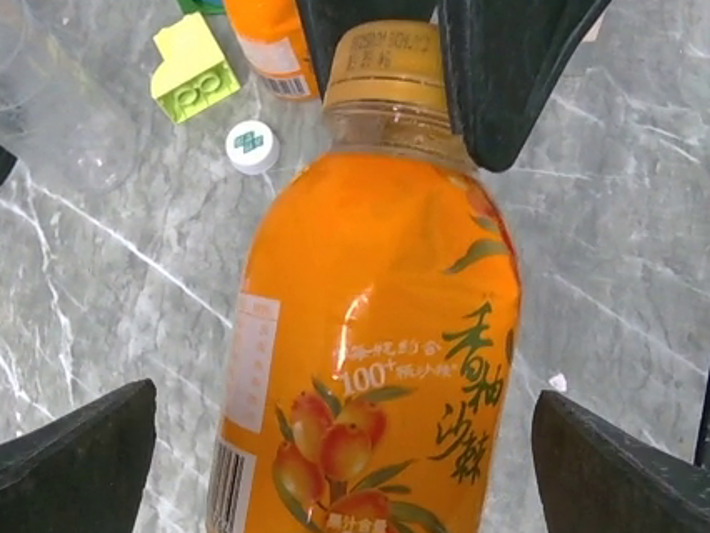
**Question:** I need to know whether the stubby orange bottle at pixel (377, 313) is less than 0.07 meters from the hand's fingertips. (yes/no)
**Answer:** yes

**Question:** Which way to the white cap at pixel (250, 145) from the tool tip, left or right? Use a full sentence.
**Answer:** The white cap at pixel (250, 145) is positioned to the gripper's left.

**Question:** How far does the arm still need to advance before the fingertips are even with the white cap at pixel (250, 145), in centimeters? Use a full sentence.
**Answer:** Only counting the approach direction, the white cap at pixel (250, 145) is forward of the fingertip plane by 24.2 centimeters.

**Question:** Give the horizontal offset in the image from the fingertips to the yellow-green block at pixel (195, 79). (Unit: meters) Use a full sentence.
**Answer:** The horizontal offset in the image from the tool tip to the yellow-green block at pixel (195, 79) is 0.101 meters left.

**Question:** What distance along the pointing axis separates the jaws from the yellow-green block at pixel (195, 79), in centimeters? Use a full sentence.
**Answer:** The axial distance from the jaws to the yellow-green block at pixel (195, 79) is 27.5 centimeters.

